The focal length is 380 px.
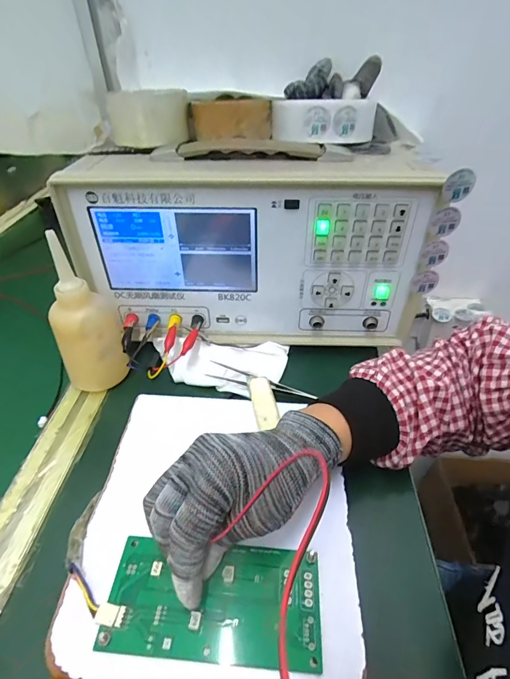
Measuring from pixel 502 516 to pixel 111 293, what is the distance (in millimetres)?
927

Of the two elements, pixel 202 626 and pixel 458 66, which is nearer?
pixel 202 626

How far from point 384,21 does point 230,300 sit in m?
0.293

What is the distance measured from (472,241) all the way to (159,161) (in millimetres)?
446

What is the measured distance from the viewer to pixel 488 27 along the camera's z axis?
0.289 meters

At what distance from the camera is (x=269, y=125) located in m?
0.394

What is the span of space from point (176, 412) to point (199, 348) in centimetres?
8.4

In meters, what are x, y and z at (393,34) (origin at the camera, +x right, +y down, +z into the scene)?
(0.132, -0.290, 0.359)

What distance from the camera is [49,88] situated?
0.453 metres

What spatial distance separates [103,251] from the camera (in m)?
0.380

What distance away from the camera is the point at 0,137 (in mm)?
492

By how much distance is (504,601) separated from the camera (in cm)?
20.9

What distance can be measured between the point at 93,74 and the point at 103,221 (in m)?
0.208

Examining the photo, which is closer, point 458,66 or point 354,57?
point 458,66

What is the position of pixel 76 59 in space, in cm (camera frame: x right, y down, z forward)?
(-20.1, -31.6, 42.5)

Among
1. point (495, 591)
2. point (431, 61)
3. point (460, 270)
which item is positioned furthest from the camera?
point (460, 270)

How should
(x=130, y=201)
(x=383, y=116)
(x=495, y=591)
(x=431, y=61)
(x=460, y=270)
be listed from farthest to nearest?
1. (x=460, y=270)
2. (x=383, y=116)
3. (x=431, y=61)
4. (x=130, y=201)
5. (x=495, y=591)

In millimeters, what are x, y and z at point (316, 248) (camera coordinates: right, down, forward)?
(59, -87, 363)

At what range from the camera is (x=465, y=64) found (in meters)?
0.366

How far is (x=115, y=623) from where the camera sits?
0.230 meters

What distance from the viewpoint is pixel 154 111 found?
0.369 m

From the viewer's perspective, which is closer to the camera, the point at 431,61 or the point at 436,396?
the point at 436,396

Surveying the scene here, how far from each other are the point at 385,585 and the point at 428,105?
0.563m
